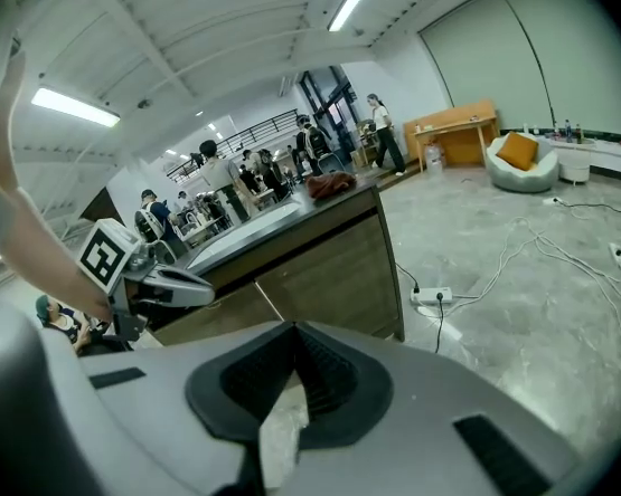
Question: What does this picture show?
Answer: A tilted wide-angle view from a gripper shows a large indoor room with a table, several people in the background, and cables lying on a shiny grey floor.

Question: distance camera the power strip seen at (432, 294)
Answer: 0.831m

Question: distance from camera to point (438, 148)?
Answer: 2.325m

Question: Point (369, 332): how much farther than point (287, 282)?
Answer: 0.175m

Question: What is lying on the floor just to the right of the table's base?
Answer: It is a white power strip with cables plugged into it.

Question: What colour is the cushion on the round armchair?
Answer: The cushion is orange.

